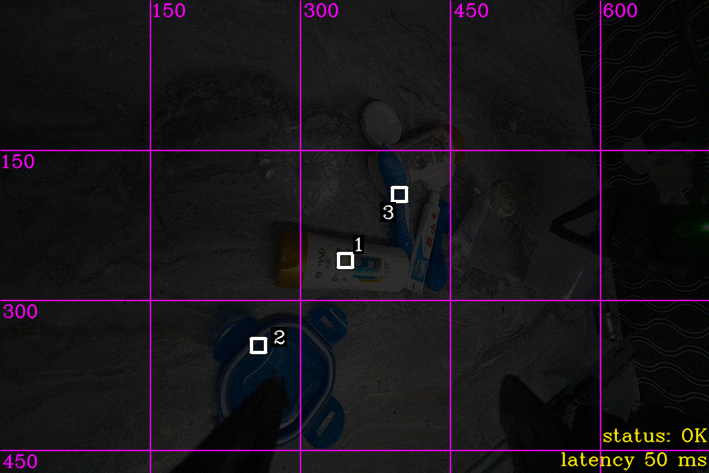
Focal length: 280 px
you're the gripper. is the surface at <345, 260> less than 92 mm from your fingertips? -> No.
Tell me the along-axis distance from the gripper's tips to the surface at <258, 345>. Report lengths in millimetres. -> 89 mm.
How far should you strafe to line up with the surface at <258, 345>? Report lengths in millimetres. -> Left: 100 mm.
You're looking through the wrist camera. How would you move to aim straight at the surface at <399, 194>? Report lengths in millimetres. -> Right: 7 mm / up: 2 mm.
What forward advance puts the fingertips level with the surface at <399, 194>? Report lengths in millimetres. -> 190 mm.
